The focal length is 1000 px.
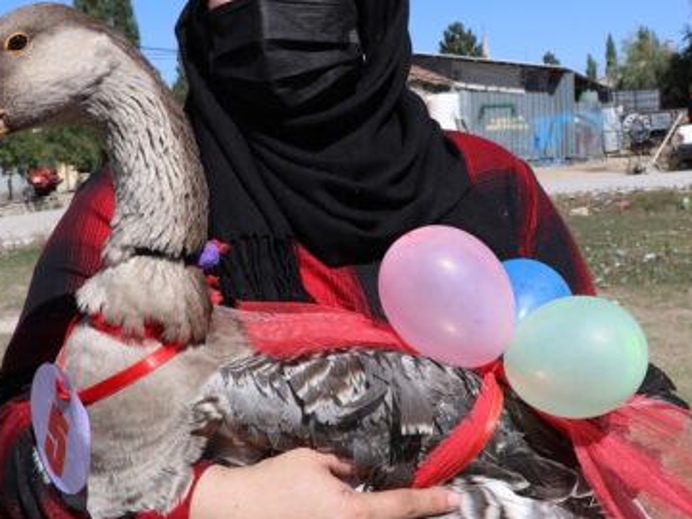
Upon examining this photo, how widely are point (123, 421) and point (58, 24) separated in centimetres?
75

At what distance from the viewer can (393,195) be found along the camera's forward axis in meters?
2.04

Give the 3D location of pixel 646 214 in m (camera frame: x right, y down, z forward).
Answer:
(5.34, -0.80, 17.69)

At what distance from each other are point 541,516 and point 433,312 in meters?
0.44

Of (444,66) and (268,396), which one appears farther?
(444,66)

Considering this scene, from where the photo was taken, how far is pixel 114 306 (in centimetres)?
167

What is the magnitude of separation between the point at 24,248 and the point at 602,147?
33.1 meters

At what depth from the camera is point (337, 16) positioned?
7.02 feet

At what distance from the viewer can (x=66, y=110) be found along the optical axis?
1.86 meters

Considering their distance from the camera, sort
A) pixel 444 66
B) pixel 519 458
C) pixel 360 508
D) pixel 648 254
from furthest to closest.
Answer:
pixel 444 66, pixel 648 254, pixel 519 458, pixel 360 508

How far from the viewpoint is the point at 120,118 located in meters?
1.83

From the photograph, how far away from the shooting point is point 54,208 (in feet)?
110

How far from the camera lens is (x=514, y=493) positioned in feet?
6.10

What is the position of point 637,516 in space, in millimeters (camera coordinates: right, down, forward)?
(565, 498, 1945)

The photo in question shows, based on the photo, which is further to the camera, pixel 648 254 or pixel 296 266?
pixel 648 254

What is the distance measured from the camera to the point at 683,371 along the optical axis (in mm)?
7337

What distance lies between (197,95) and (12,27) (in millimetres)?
441

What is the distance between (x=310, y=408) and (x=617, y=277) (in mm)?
10204

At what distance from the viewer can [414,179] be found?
209 centimetres

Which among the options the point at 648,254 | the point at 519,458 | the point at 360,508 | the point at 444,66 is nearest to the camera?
the point at 360,508

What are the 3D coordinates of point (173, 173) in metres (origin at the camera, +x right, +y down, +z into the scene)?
(-0.31, -0.15, 1.80)

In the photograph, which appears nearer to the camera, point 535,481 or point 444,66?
point 535,481

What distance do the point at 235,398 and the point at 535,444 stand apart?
2.01ft
